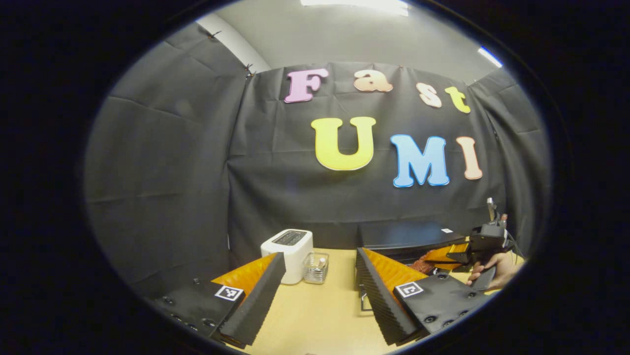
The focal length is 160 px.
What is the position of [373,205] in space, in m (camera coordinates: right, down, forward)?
(0.297, 0.143, 0.748)

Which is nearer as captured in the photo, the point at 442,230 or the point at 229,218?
the point at 442,230

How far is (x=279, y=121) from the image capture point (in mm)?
883

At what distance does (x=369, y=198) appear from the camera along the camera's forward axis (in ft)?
2.478

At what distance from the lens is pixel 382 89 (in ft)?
2.671

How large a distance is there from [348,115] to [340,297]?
38.81 inches

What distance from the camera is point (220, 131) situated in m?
0.740

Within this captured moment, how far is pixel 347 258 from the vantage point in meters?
0.655

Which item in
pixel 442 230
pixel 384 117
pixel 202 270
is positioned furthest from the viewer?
pixel 384 117

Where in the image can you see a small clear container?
(315, 267)

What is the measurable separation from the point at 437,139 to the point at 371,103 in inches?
18.80

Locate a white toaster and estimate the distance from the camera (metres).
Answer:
(290, 251), 0.435 metres

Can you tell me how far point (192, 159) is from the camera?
0.572 metres

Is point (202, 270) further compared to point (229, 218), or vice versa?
point (229, 218)

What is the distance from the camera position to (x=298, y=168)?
820 millimetres

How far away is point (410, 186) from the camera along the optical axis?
72.1 centimetres

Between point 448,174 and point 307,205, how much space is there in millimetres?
844

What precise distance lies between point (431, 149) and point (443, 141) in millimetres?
126

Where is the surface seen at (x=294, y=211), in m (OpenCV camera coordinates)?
(-0.107, 0.179, 0.800)
